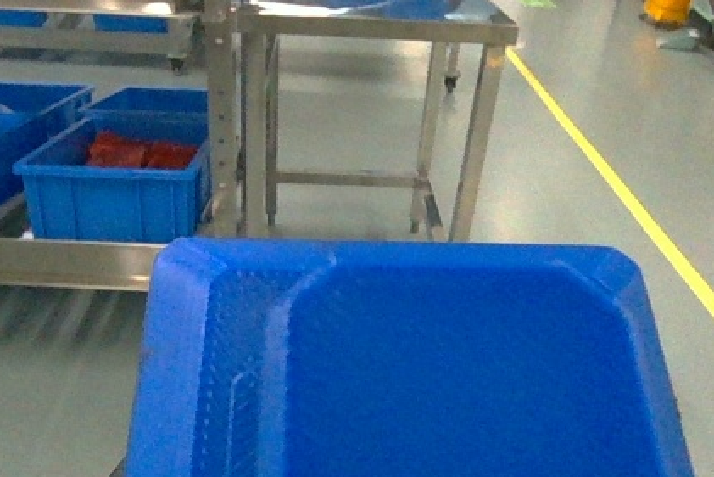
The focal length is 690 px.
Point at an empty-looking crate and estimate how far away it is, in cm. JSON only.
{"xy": [80, 202], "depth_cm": 137.3}
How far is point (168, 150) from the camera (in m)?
1.688
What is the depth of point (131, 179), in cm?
133.5
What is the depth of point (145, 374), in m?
0.068
